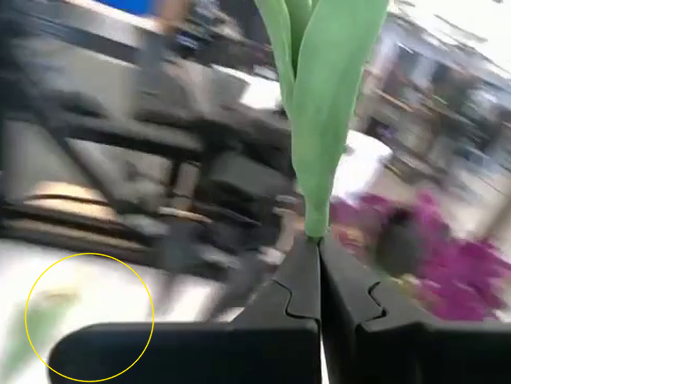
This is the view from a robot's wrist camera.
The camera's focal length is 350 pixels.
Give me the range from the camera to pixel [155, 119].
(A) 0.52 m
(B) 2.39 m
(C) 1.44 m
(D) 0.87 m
D

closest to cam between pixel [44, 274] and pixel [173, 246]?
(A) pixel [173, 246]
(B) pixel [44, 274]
A

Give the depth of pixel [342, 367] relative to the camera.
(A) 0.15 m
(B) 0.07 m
B

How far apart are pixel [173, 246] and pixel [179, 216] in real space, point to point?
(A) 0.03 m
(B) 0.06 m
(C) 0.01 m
A

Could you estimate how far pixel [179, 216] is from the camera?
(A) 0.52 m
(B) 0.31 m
B

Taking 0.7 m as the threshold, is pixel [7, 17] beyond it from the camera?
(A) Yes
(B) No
B

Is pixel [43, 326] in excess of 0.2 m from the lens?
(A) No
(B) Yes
B

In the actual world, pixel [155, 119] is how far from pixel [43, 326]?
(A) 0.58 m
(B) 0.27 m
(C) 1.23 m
A

